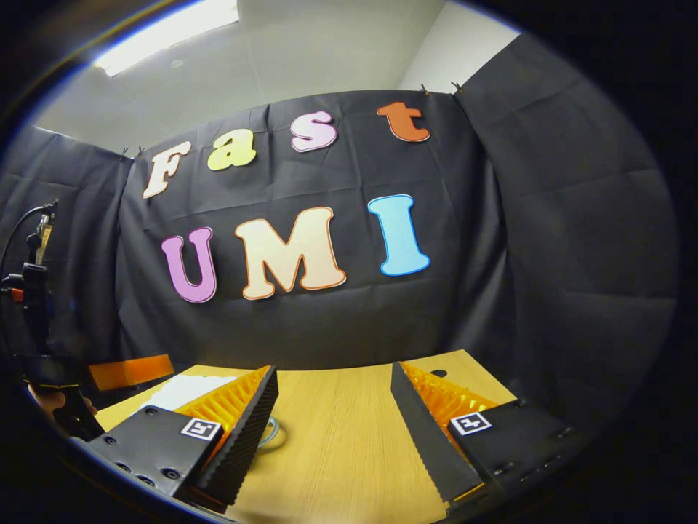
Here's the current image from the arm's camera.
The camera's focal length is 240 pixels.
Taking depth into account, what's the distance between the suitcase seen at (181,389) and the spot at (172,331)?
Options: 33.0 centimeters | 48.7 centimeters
33.0 centimeters

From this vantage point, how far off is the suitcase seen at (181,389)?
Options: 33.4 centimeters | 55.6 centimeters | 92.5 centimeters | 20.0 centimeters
55.6 centimeters

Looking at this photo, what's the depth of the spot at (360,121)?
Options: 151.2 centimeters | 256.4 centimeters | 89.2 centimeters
89.2 centimeters

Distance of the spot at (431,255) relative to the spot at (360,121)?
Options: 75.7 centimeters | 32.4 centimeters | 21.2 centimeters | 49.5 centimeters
75.7 centimeters

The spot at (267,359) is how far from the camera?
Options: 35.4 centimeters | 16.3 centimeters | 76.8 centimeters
76.8 centimeters

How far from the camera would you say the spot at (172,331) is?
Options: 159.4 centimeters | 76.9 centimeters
76.9 centimeters

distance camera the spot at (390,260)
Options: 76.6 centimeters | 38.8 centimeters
76.6 centimeters

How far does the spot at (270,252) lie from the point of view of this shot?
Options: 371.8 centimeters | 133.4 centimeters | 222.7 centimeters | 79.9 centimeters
79.9 centimeters

